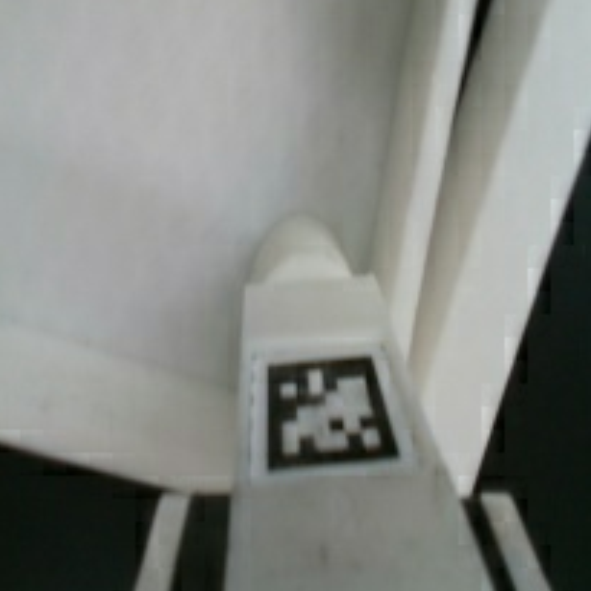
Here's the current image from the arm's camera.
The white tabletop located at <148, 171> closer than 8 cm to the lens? no
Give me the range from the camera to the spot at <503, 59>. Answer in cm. about 11.3 cm
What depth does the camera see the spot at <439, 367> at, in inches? about 4.6 in
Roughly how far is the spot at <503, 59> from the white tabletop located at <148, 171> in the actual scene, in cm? about 9.5 cm
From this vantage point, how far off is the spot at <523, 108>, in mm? about 106 mm
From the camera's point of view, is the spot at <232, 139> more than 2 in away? yes
